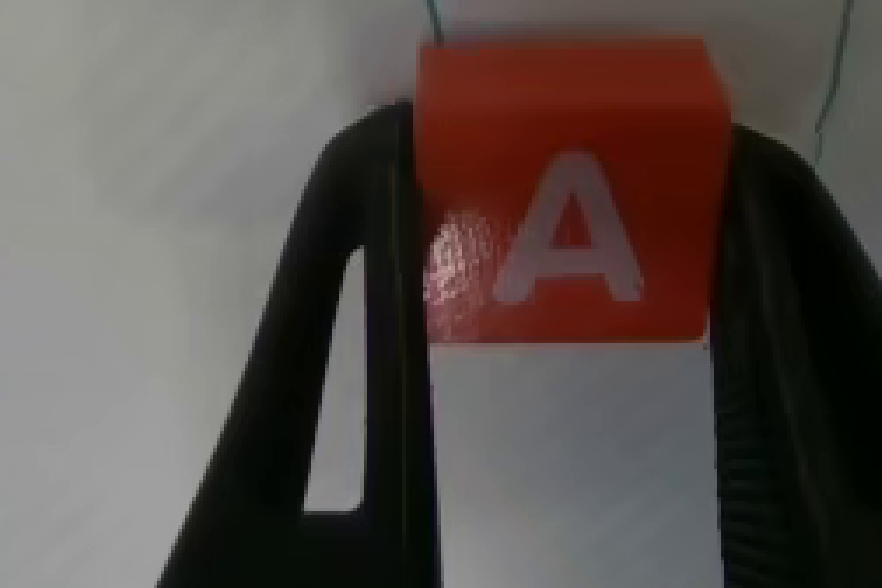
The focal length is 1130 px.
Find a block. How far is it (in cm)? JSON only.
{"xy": [568, 127], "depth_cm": 10.5}
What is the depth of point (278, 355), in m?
0.091
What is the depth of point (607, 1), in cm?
12.0
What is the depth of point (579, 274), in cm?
11.2
